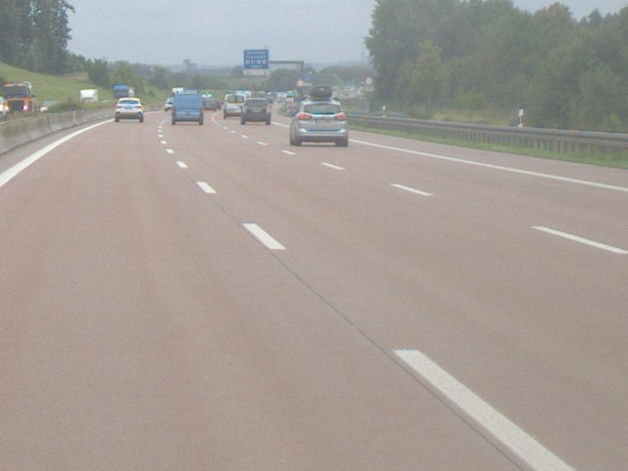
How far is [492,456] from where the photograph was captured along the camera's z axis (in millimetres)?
12713

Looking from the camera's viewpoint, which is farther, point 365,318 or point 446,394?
point 365,318

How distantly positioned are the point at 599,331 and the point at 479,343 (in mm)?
1176

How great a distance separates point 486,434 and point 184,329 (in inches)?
223

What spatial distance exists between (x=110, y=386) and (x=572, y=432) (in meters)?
2.97

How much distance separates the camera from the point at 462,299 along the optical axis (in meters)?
22.5

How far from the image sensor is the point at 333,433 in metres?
13.6

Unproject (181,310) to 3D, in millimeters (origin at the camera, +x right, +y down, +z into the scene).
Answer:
(-941, 527, 20911)

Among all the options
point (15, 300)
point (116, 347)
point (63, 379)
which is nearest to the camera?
point (63, 379)

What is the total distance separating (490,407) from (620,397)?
0.98m

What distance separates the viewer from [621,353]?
18.1m

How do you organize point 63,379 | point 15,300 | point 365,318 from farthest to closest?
point 15,300
point 365,318
point 63,379

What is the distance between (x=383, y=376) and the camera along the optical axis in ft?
53.5

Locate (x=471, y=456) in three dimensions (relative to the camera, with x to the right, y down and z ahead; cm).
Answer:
(67, 94, 1270)

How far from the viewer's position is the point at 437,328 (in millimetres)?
19778

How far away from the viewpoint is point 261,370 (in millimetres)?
16565

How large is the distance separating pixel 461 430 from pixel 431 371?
2988 millimetres

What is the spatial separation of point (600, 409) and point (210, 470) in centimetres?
319

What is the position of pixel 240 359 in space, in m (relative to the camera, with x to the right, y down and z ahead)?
(-0.43, 0.71, 17.18)

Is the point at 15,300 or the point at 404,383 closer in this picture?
the point at 404,383

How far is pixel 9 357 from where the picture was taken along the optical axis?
56.0ft

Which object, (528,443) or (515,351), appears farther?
(515,351)

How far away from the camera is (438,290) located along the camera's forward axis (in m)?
23.6
